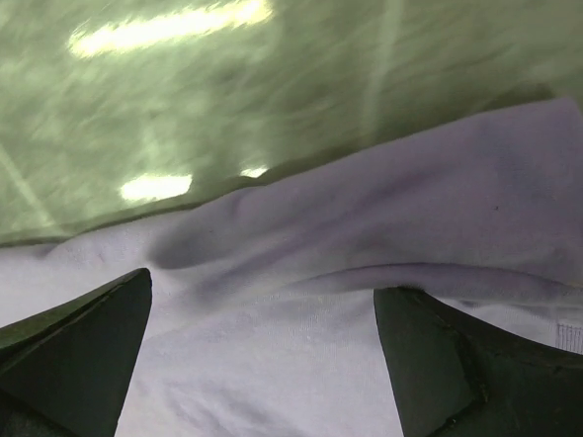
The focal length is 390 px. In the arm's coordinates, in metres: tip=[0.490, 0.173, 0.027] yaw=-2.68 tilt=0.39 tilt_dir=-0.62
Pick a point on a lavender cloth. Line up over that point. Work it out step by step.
Lavender cloth: pixel (261, 375)
Going straight down, the gripper lands at: (262, 274)
Error right in the image ≈ -0.002 m
Error up in the image ≈ -0.063 m
Image right, in the arm's axes = (cos(yaw), sin(yaw)) = (cos(-2.68), sin(-2.68)) = (-0.895, -0.445)
Image up, in the arm's axes = (-sin(yaw), cos(yaw)) = (0.445, -0.895)
Move = error right × image right + error up × image up = -0.002 × (-0.895, -0.445) + (-0.063) × (0.445, -0.895) = (-0.026, 0.057) m
Target = tip + move = (0.490, 0.173) + (-0.026, 0.057) = (0.464, 0.230) m
Length of the move = √((-0.026)² + 0.057²) = 0.063 m
Lined up to begin with (within 0.02 m)? 0.063 ≥ 0.02, so no
